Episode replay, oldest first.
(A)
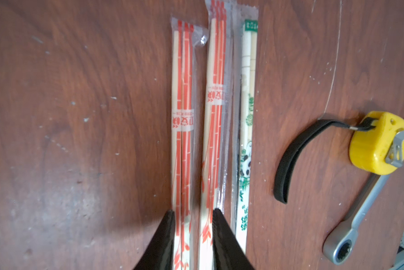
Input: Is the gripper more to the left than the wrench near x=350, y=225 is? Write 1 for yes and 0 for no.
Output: 1
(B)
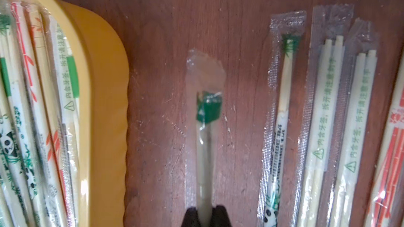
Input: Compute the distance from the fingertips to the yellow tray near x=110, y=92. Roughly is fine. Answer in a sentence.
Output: The yellow tray near x=110, y=92 is 9cm away.
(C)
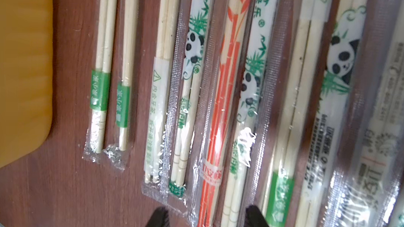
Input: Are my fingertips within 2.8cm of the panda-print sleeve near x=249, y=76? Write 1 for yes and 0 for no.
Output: 0
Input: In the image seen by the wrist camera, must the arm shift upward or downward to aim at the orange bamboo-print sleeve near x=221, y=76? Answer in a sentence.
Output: Move up in the image.
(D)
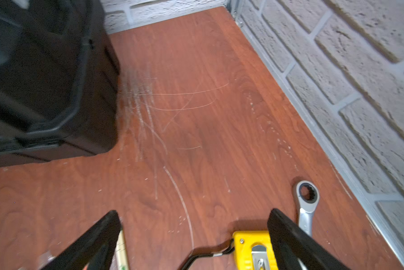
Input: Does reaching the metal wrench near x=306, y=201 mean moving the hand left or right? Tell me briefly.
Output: Going by the photo, right.
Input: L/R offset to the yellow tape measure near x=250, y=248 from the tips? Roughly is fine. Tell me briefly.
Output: About 6cm to the right, I think.
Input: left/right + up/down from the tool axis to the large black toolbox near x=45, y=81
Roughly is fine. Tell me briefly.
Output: 13cm to the left and 7cm up.
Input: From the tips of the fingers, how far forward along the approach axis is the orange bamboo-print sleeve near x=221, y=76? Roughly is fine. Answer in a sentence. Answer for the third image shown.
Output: That'd be 6cm.
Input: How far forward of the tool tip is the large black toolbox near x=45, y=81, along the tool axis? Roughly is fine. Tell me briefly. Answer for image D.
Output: 7cm forward.
